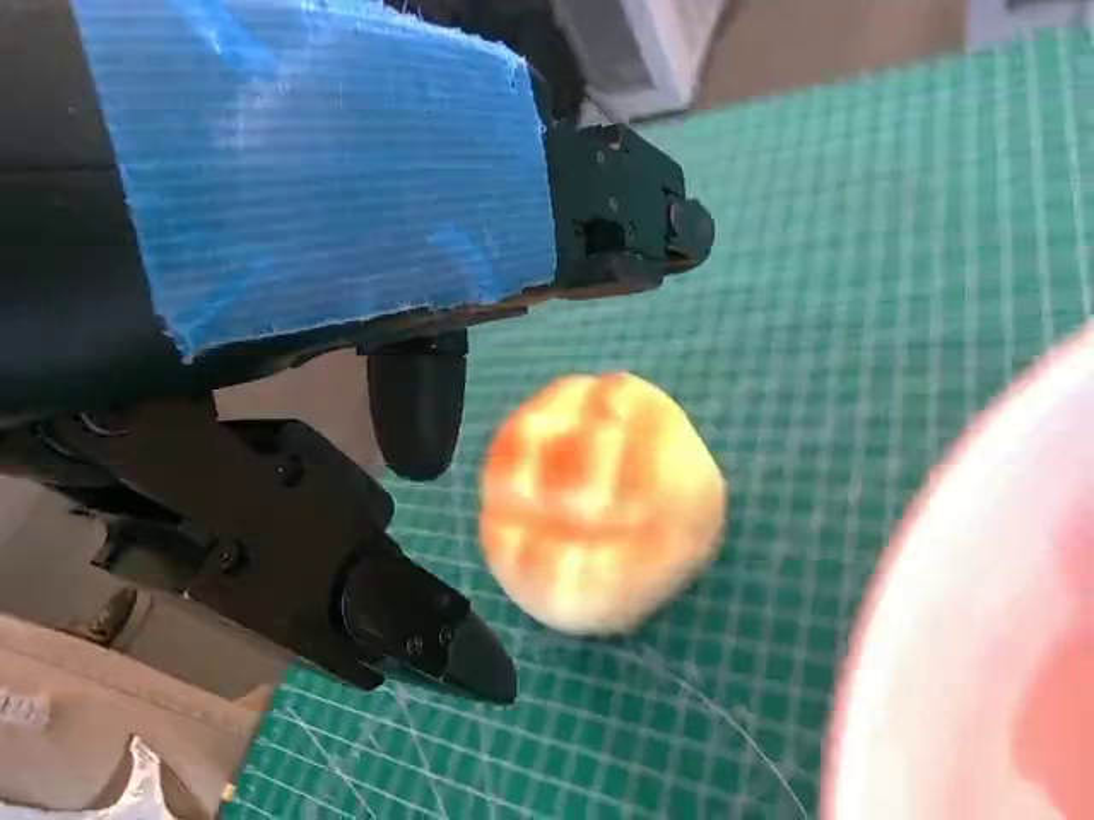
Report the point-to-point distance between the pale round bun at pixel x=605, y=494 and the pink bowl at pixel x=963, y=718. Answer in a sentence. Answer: The 3D distance between the pale round bun at pixel x=605, y=494 and the pink bowl at pixel x=963, y=718 comes to 97 mm.
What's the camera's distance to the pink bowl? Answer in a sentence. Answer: From the lens, the pink bowl is about 107 mm away.
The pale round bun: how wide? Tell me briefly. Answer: The pale round bun is approximately 73 mm in width.
